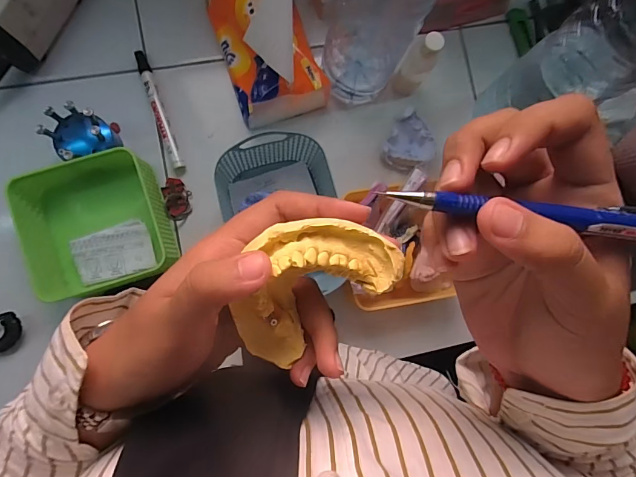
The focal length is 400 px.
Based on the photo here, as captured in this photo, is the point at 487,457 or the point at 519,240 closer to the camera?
the point at 519,240

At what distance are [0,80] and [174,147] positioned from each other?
19.4 cm

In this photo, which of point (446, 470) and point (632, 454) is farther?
point (632, 454)

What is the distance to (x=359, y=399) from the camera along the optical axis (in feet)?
0.754

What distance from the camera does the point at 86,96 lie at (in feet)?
1.537

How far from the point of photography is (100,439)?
0.667 feet

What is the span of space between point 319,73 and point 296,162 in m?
0.102

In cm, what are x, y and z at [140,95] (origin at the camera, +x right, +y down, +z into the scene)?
(-21.0, -16.9, 46.9)

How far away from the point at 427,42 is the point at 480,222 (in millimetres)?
349

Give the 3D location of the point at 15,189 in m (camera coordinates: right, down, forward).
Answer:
(-0.300, -0.048, 0.394)

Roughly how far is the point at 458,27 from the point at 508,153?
0.481 m

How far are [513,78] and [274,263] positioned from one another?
38.3 centimetres

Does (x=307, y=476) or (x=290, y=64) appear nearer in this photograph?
(x=307, y=476)

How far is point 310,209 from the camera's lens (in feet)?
0.598

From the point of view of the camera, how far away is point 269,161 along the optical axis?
47.1cm

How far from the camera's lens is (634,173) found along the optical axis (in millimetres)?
501

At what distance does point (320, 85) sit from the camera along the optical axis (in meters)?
0.441

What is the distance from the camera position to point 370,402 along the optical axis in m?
0.226

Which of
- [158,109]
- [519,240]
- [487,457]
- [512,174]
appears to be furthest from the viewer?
[158,109]

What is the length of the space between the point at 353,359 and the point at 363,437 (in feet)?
0.623

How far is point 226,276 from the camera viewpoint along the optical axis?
14.7 cm

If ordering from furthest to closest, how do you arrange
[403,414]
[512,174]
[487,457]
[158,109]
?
[158,109] > [403,414] > [487,457] > [512,174]

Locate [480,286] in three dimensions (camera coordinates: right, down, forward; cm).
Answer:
(7.5, 2.2, 18.3)
